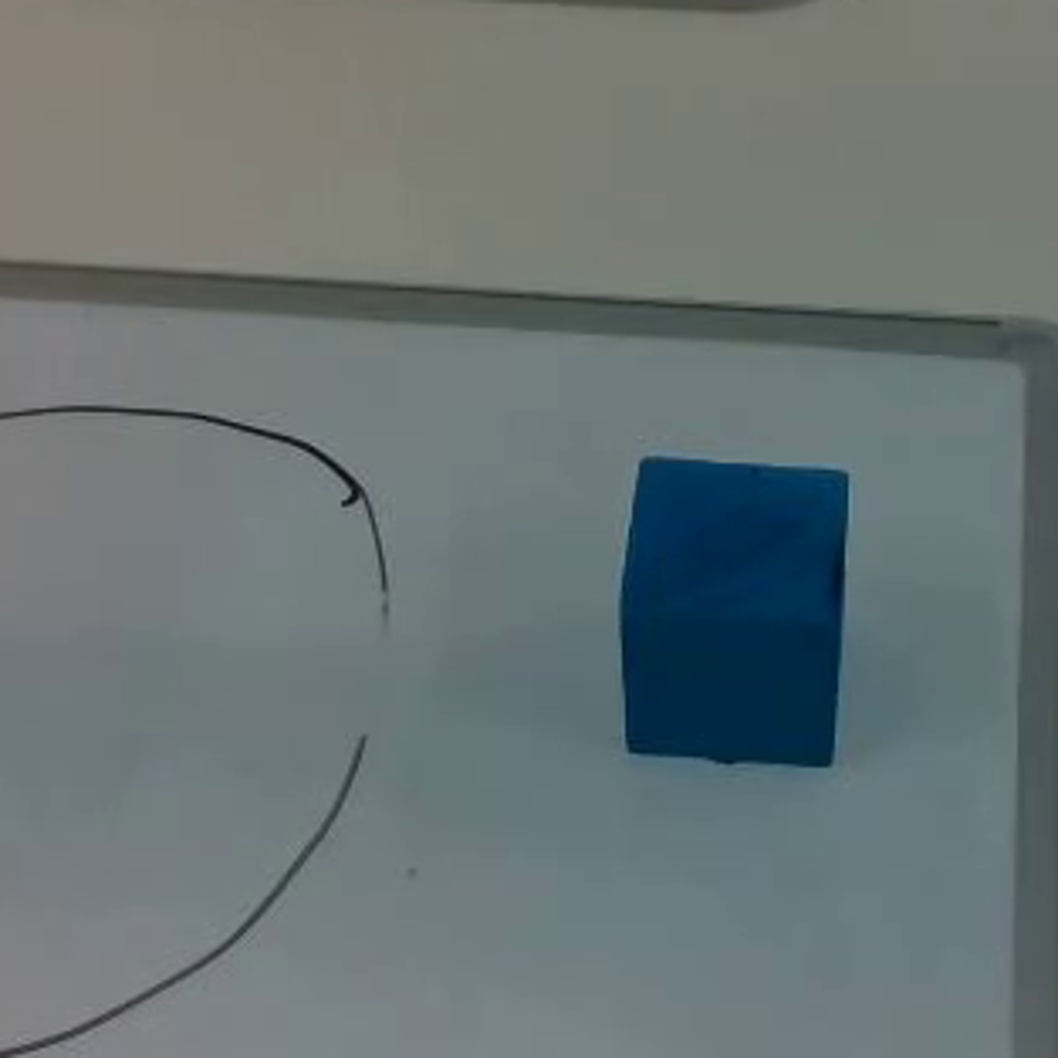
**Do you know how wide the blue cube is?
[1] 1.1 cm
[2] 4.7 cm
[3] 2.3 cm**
2

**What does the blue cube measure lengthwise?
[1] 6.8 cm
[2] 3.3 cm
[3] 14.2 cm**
1

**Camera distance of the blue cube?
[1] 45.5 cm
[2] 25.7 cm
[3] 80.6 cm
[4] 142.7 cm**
1

